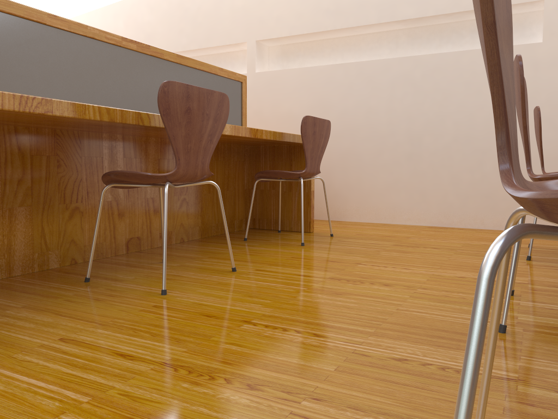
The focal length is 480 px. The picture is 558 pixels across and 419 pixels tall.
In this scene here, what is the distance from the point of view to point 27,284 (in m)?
1.68

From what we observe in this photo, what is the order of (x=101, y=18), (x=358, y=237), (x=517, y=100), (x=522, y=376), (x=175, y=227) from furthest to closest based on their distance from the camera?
(x=101, y=18) → (x=358, y=237) → (x=175, y=227) → (x=517, y=100) → (x=522, y=376)

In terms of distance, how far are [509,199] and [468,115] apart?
62cm

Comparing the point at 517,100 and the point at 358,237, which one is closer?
the point at 517,100

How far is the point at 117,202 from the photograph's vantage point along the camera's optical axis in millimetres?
2235

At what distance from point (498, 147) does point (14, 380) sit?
0.94 metres

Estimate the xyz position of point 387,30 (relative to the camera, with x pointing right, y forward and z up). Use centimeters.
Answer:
(84, 371, 138)

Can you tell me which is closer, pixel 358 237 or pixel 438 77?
pixel 358 237

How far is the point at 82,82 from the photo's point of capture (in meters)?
2.09

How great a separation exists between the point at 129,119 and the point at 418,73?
2397 mm

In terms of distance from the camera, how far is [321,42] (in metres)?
3.99

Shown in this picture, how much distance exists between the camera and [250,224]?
3.28 m

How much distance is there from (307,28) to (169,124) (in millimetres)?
2575

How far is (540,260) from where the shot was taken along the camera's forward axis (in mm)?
2170

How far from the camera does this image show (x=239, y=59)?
437 cm

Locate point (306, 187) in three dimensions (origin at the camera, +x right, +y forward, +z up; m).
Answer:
(0.17, 3.06, 0.14)

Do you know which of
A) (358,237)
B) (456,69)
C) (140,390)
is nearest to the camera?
(140,390)

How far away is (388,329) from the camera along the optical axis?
1229mm

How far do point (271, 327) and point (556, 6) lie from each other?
2.93 m

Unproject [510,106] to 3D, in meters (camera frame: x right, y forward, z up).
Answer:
(0.25, 0.52, 0.11)

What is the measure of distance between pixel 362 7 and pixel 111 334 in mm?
3174

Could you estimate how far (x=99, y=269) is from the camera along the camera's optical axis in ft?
6.34

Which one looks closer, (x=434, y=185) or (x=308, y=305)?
(x=308, y=305)
